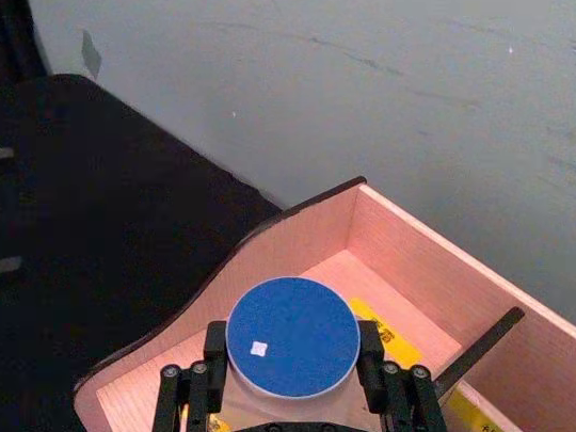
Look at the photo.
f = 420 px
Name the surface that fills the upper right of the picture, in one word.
Wall
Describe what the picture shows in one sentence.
A black gripper holds a white container with a blue top above a light wooden box with yellow items inside, next to a black-covered surface and a grey wall.
am i right that the spot at (x=507, y=408) is further from camera than the blue-lidded jar near (x=293, y=337)
Reply YES or NO.
YES
